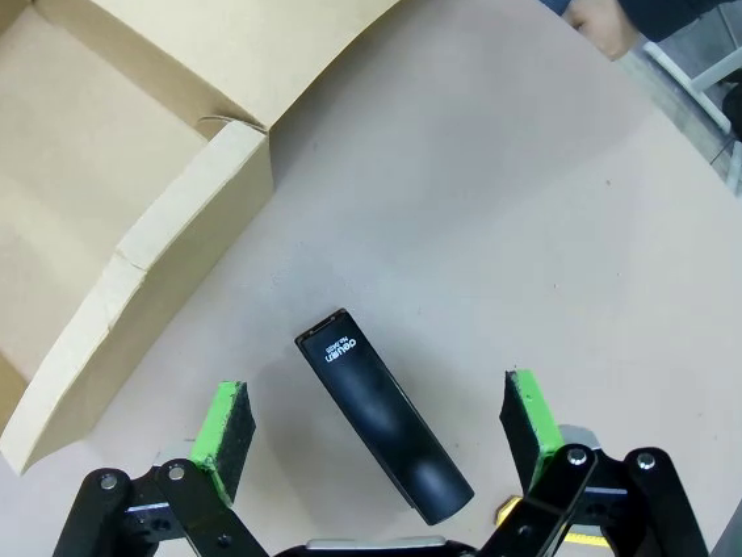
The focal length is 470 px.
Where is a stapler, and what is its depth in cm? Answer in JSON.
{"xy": [381, 417], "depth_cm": 21.1}
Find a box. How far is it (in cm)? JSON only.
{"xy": [107, 189], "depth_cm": 25.1}
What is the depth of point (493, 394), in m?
0.261
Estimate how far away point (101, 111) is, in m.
0.256
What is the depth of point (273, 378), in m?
0.249
